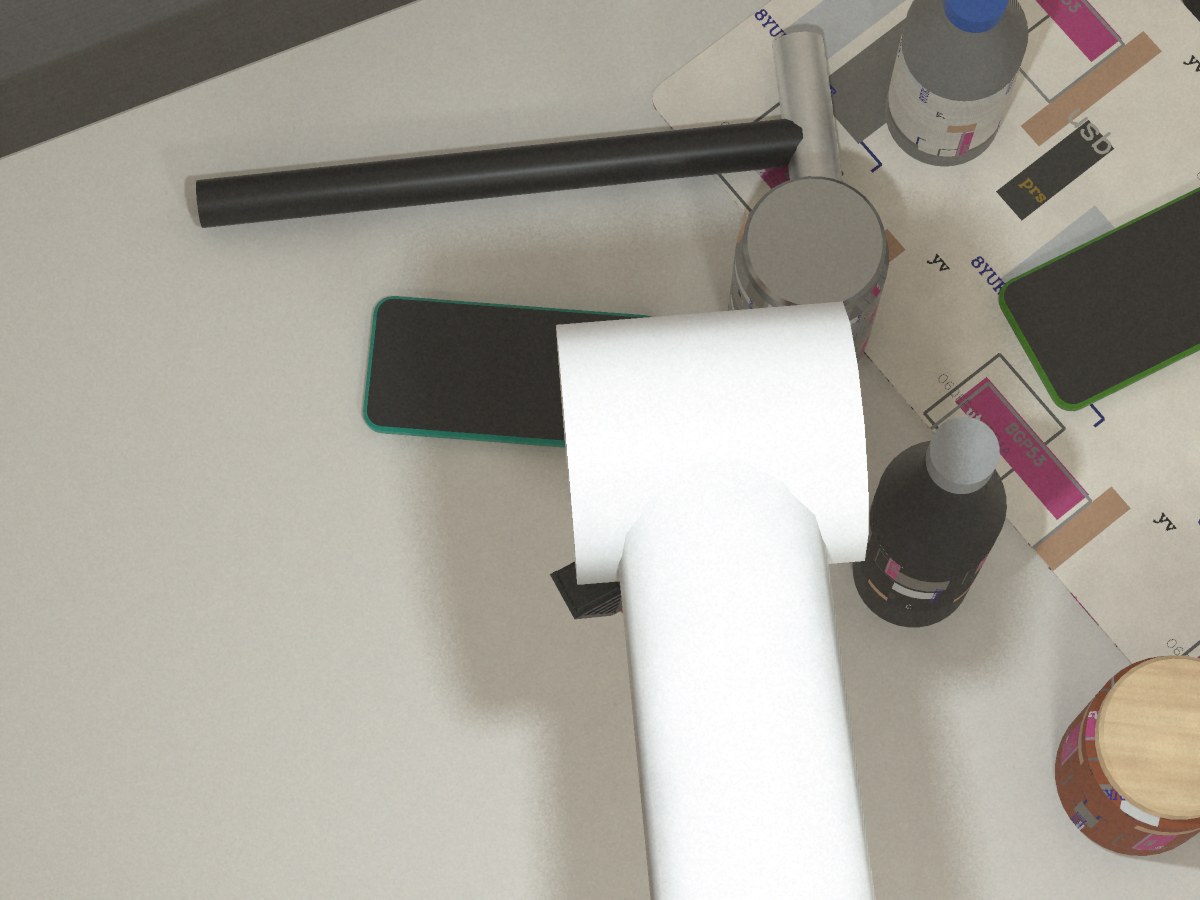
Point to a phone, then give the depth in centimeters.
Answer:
(468, 370), 151.3 centimeters

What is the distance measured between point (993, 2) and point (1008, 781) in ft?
1.250

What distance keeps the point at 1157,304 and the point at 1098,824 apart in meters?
0.278

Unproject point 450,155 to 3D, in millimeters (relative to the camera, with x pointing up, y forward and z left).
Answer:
(152, 1526, 77)

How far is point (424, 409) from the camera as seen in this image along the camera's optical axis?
150.7 centimetres

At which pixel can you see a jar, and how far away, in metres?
[812, 252], 1.398 metres

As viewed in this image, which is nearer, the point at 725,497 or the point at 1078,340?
the point at 725,497

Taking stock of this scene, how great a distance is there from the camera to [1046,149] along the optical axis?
1.548 m

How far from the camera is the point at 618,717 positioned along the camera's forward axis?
1474 mm

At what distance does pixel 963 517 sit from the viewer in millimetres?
1320

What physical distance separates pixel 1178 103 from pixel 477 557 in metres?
0.439

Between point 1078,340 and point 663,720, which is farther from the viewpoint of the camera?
point 1078,340

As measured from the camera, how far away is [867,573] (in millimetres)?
1441

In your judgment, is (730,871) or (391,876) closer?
(730,871)

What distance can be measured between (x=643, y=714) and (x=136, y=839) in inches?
20.31

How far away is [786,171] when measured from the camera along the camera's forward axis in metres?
1.546

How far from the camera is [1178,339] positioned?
1.512 m

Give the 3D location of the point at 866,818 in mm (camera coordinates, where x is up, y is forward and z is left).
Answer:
(-182, 1461, -131)

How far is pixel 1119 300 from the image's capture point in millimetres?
1518
